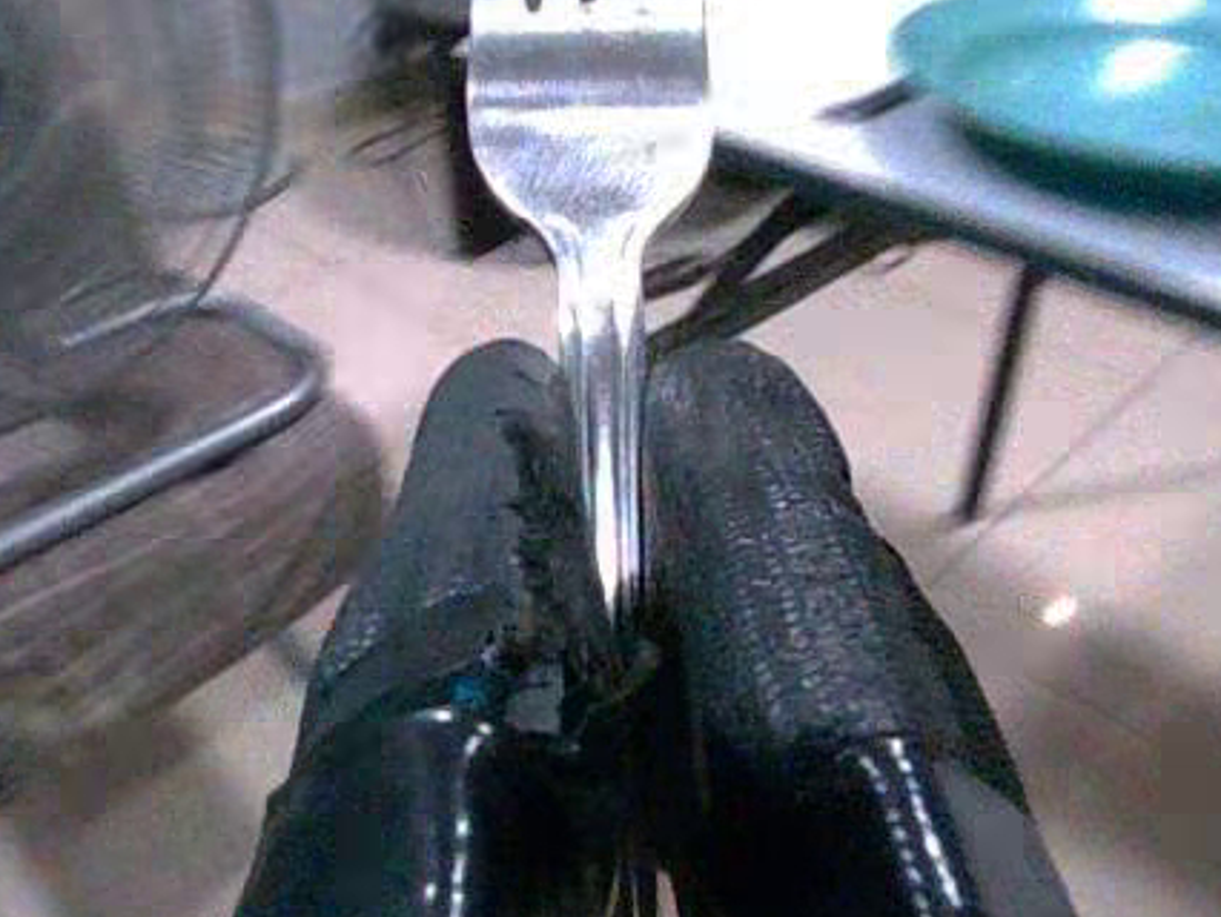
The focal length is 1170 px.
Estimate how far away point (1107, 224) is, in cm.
41.4
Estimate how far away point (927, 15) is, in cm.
52.2
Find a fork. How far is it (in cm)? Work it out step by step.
Location: (591, 130)
Opposite edges: (471, 136), (712, 136)
Apparent span = 712 - 471 = 241 px
True span ~ 2.4 cm
Depth = focal length * true span / apparent span = 1170 * 2.4 / 241 = 11.7 cm
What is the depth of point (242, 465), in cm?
78.0
